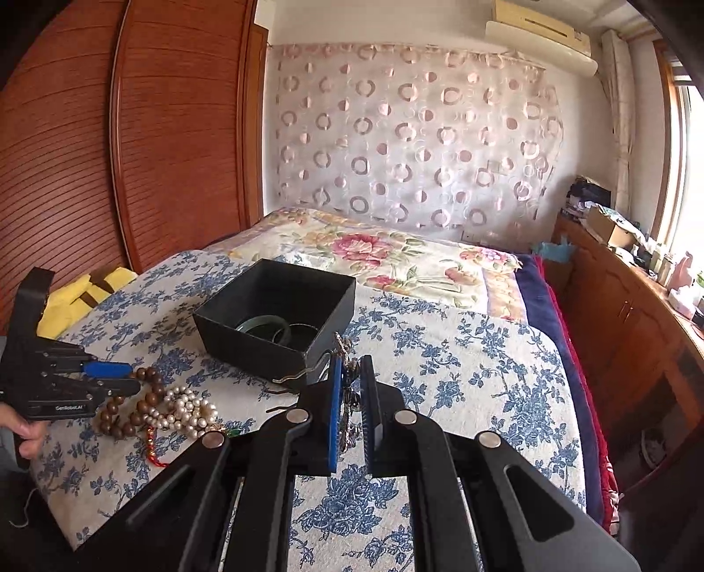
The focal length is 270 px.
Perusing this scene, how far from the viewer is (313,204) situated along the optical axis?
2204 mm

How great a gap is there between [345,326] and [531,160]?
2.021 m

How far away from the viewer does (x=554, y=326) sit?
0.771 meters

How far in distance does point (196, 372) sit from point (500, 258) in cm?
134.3

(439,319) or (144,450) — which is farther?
(439,319)

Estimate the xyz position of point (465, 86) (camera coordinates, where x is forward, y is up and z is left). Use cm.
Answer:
(135.1, 149.2, -81.3)

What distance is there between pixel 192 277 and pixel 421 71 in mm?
2023

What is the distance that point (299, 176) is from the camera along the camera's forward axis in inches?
83.04

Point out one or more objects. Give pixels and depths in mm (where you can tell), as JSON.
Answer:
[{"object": "black box", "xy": [251, 347], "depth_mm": 220}, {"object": "cluttered wooden cabinet", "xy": [638, 316]}, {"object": "floral quilt", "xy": [373, 255], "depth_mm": 1154}, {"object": "metal hair comb", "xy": [347, 395]}, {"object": "green bangle", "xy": [264, 328]}]

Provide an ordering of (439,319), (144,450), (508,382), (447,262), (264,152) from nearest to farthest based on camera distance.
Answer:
(144,450), (508,382), (439,319), (447,262), (264,152)

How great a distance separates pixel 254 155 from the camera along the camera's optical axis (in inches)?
76.99

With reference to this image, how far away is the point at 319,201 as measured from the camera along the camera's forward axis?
2.176m

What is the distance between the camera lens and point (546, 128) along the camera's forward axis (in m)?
1.280

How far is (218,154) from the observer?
1.037 metres

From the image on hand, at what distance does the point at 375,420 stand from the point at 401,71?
218.3cm

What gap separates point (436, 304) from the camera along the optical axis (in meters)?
0.361

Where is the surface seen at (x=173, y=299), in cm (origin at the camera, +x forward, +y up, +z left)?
(34.1, -0.4, 26.4)

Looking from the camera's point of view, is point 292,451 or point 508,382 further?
point 508,382
